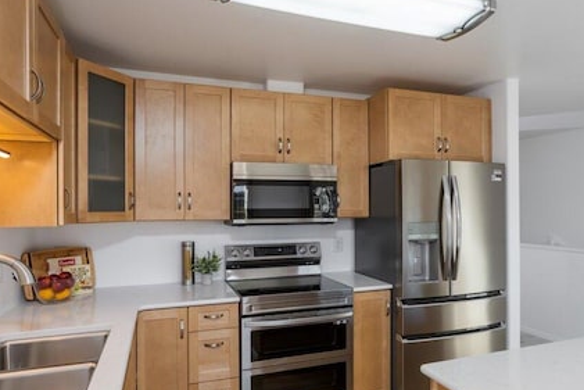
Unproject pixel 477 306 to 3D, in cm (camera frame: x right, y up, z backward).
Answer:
(134, -81, -278)

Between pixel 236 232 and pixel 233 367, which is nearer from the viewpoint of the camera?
pixel 233 367

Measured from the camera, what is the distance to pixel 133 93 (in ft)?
8.33

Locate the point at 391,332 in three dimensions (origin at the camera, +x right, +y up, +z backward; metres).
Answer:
(0.70, -0.96, -2.70)

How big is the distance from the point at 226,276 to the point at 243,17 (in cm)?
173

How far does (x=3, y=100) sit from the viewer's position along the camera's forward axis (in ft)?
3.84

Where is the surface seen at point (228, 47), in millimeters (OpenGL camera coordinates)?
(-374, 866, -2424)

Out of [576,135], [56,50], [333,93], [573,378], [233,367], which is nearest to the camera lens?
[573,378]

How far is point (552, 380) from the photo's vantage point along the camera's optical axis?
1.19m

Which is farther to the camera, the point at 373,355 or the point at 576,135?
the point at 576,135

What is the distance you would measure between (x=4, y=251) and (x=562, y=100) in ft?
14.5

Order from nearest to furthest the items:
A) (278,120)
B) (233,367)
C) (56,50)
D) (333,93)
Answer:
(56,50)
(233,367)
(278,120)
(333,93)

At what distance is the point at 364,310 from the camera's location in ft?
8.72

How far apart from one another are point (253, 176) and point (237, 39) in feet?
2.74

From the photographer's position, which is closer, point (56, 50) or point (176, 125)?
point (56, 50)

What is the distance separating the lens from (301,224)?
3025mm

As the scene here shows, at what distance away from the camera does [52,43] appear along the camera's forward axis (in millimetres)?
1818

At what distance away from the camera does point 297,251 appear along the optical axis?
3.06 meters

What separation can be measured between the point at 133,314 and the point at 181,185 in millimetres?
885

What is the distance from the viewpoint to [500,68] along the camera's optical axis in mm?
2746

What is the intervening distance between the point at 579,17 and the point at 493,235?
1.46 meters

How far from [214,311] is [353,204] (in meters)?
1.26

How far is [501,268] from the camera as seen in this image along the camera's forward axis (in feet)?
9.40
